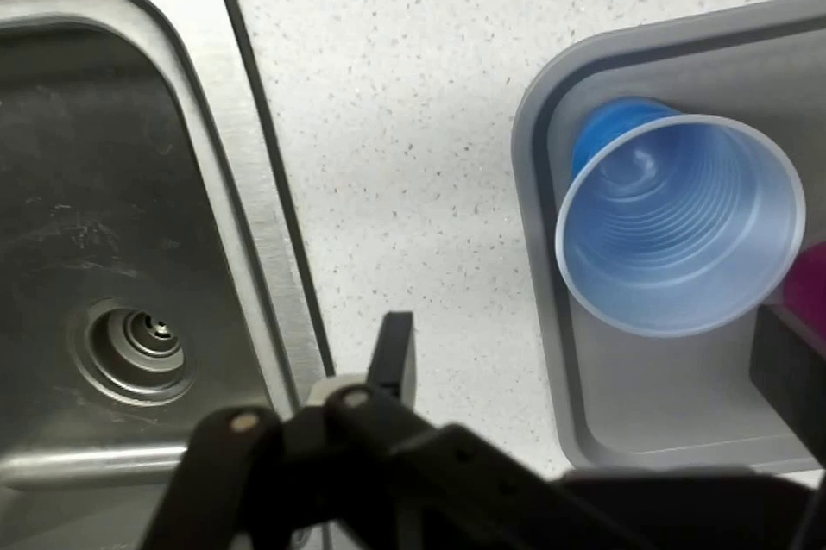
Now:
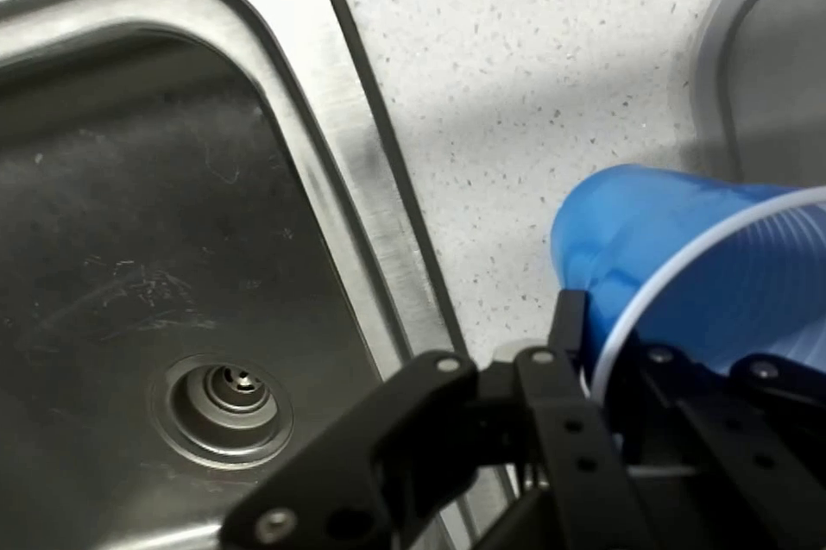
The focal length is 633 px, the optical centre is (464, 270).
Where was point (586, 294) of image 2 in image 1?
moved
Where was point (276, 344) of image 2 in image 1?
[186, 300]
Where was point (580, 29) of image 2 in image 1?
[433, 84]
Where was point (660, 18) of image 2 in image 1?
[497, 87]
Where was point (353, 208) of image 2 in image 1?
[237, 194]
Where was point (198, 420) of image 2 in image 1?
[113, 356]
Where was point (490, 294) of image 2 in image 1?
[347, 284]
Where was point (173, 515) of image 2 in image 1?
[77, 438]
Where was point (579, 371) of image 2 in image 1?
on the gripper
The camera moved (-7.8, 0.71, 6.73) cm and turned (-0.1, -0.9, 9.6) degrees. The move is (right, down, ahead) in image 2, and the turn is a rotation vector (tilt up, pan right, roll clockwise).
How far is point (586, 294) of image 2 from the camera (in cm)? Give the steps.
In image 1: it moved, so can't triangulate
Depth by eye: about 16.3 cm
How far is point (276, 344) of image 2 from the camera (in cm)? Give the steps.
In image 1: (186, 300)
Lens distortion: small
Corrected for the turn = (186, 300) rotated by (0.1, 0.9, -9.6) degrees = (206, 344)
Disparity in x = 206 - 276 = -70 px
Pixels from centre = 206 - 464 = -258 px
Depth = (focal length * move right - pixels from centre * move ahead) / disparity = (633 * (-7.8) - (-258) * 6.73) / (-70) = (-4937.4 - (-1736.34)) / (-70) = -3201.06 / (-70) = 45.7 cm
